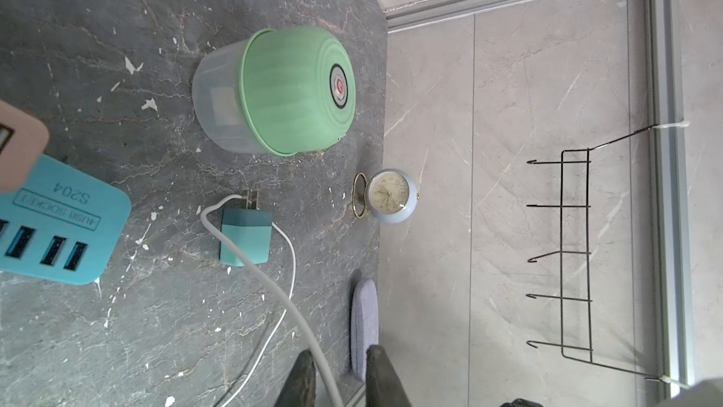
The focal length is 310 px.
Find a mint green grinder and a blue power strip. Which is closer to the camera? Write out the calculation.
Mint green grinder: pixel (271, 86), depth ≈ 19.9 cm
Blue power strip: pixel (44, 231), depth ≈ 14.0 cm
Compare the depths: 14.0 < 19.9
Closer: blue power strip
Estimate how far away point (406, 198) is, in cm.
49.4
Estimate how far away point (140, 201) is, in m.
0.21
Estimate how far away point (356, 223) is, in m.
0.53
